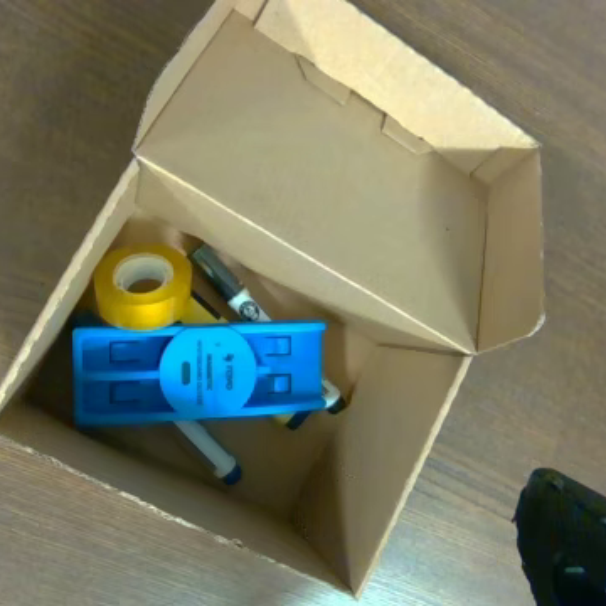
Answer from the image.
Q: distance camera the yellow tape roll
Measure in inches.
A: 11.4
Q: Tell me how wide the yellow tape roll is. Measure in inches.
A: 2.1
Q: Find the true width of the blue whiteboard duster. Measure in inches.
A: 2.0
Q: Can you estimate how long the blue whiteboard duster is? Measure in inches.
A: 5.5
